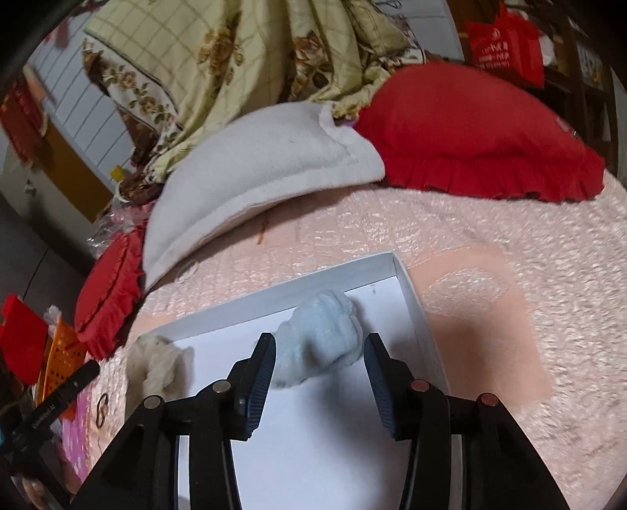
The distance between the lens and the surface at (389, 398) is 7.3 centimetres.
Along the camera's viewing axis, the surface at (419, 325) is 15.5 centimetres out.
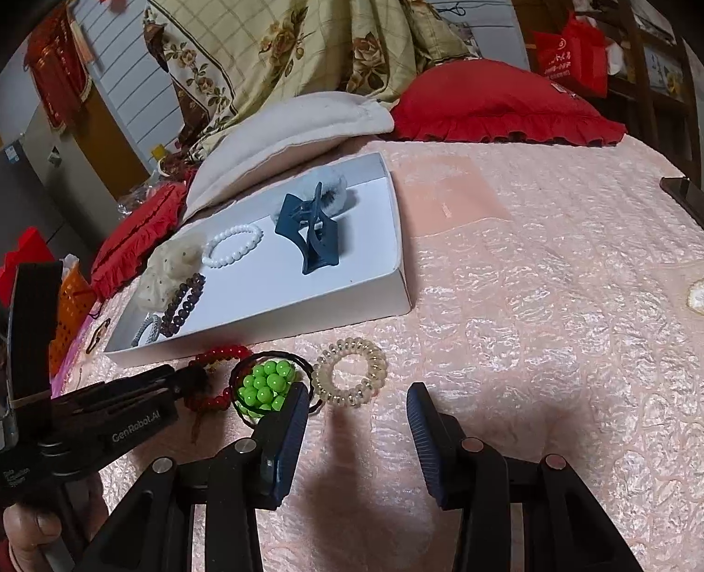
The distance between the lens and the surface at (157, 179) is 87.1 centimetres.
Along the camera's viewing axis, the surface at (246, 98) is 80.1 centimetres out.
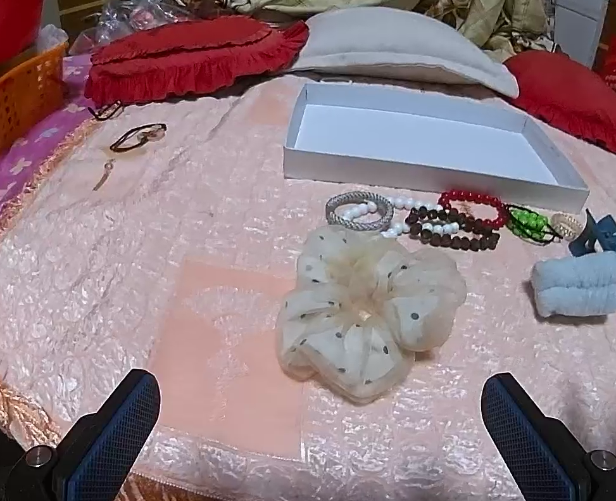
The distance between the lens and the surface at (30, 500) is 4.9 centimetres.
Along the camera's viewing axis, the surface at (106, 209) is 33.5 centimetres out.
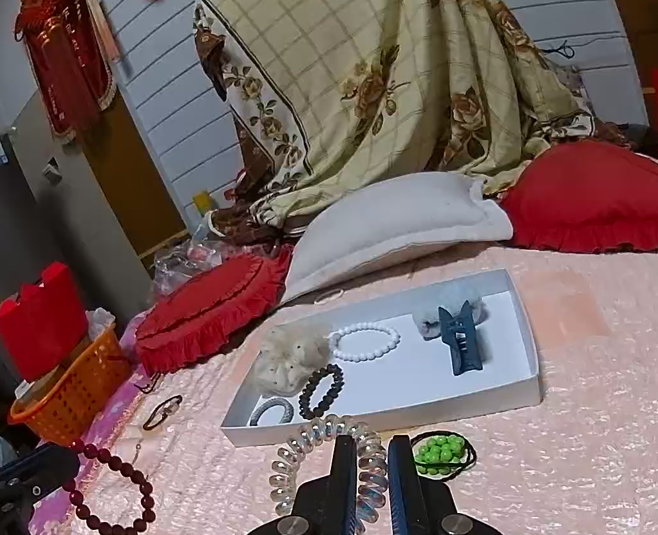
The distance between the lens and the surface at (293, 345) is 48.0 centimetres.
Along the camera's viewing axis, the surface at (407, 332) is 47.2 centimetres out.
